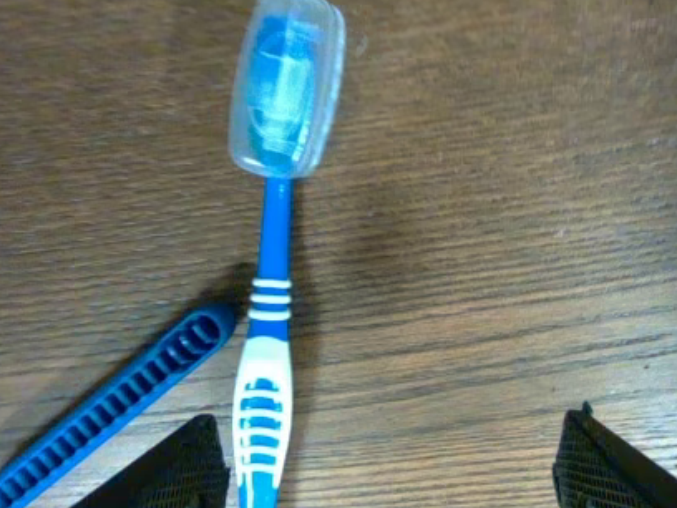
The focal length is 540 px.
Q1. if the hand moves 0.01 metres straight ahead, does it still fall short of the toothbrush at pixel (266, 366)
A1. yes

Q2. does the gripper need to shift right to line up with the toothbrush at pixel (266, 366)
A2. no

